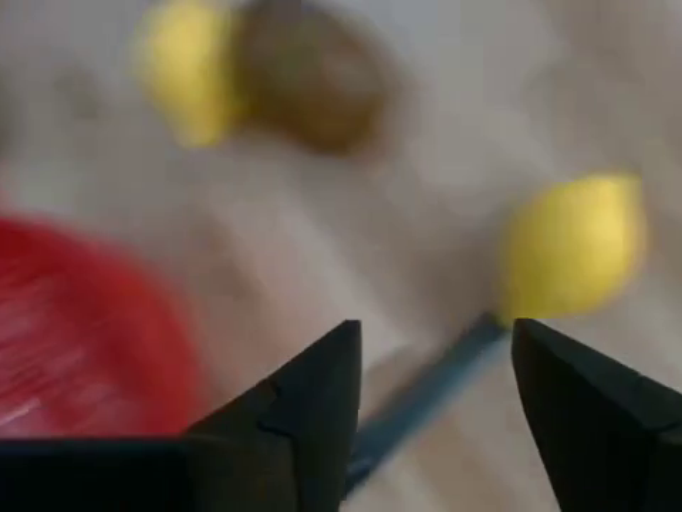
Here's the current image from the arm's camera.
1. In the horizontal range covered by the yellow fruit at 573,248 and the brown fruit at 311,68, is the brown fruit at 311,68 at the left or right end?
left
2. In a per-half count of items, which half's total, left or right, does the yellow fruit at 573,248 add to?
right
